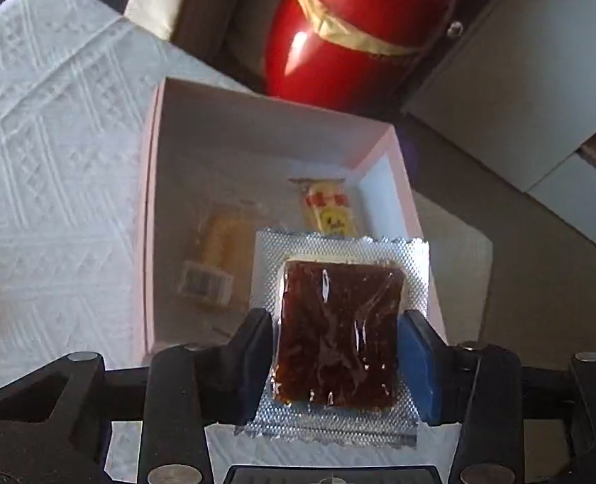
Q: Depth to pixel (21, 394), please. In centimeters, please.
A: 8.2 centimeters
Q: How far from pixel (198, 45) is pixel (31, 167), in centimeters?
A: 72.3 centimeters
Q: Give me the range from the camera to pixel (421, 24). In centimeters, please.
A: 73.2 centimeters
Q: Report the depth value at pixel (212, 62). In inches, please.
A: 47.2 inches
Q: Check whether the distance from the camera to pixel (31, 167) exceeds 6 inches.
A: yes
